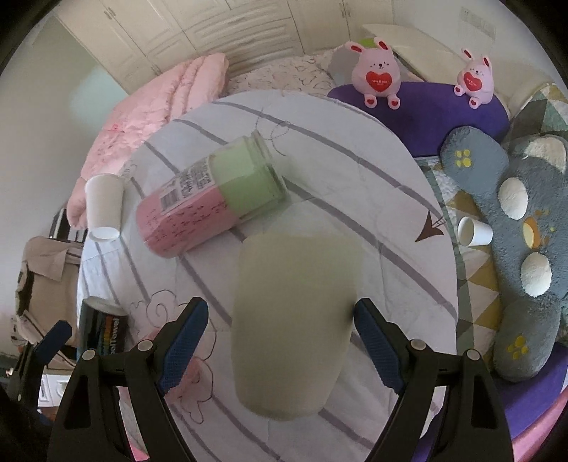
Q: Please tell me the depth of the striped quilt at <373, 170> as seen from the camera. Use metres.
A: 0.184 m
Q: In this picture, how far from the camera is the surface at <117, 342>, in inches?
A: 7.3 in
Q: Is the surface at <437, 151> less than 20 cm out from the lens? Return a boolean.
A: false
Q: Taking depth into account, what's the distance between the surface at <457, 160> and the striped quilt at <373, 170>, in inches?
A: 17.3 in
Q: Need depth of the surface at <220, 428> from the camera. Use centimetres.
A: 14.5 cm
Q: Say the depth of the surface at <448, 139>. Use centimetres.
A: 39.2 cm
